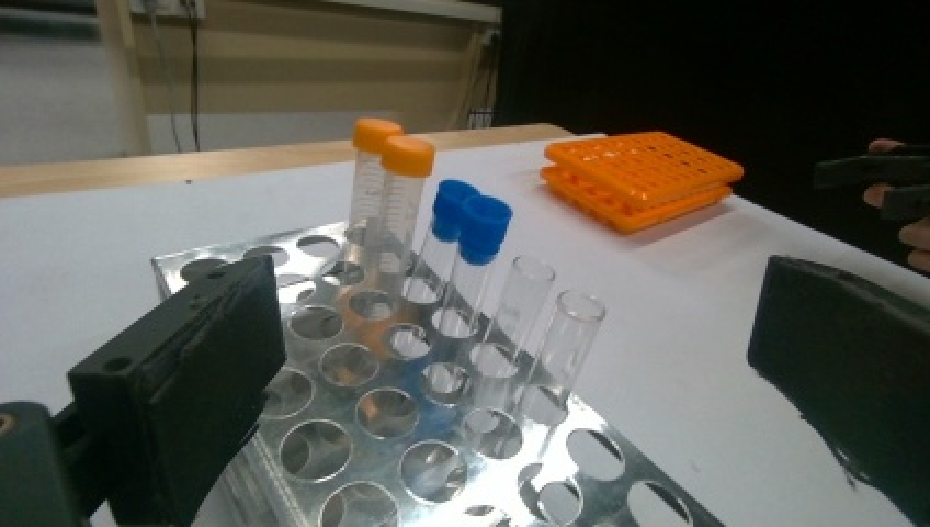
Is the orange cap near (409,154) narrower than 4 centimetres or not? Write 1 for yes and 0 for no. 1
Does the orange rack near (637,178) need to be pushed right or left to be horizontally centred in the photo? left
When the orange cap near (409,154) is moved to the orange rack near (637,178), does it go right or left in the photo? right
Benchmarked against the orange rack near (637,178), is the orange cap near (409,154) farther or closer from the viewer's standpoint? closer
